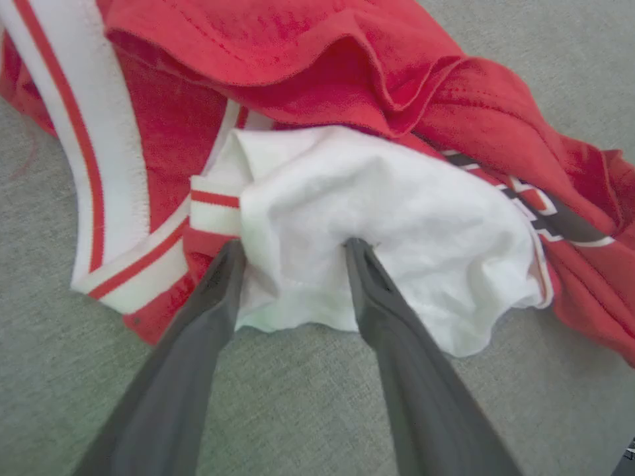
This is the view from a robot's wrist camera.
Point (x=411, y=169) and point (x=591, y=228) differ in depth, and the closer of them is point (x=411, y=169).
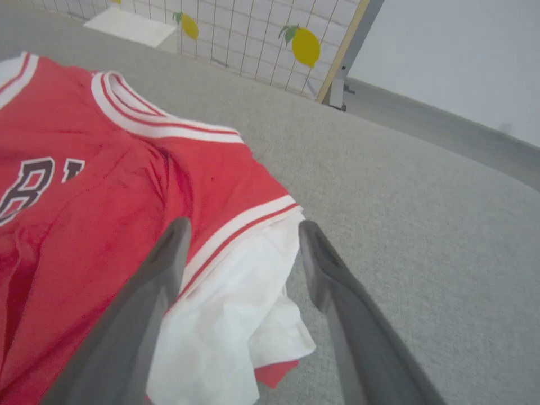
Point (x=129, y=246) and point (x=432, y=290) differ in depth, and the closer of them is point (x=129, y=246).
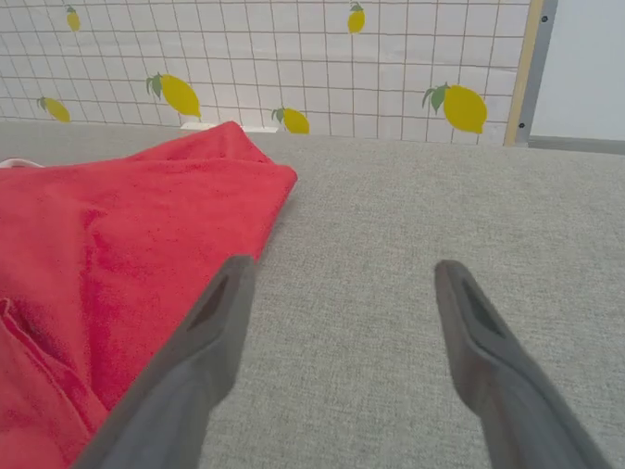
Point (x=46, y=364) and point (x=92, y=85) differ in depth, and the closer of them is point (x=46, y=364).
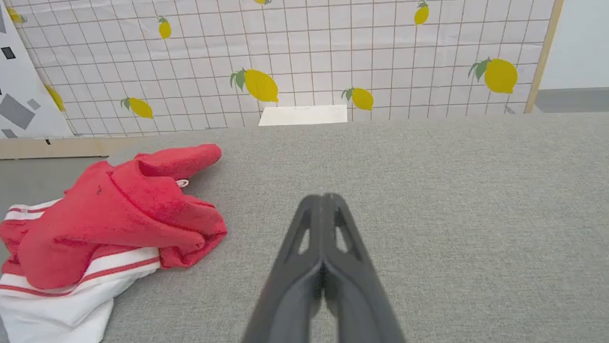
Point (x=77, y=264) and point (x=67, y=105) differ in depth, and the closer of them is point (x=77, y=264).
